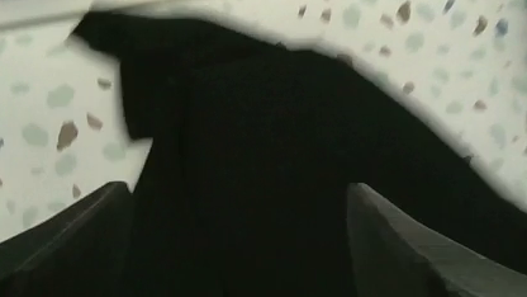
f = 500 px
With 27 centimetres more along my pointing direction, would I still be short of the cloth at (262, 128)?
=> no
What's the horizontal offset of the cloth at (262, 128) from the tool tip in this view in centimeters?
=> 0.8 centimetres right
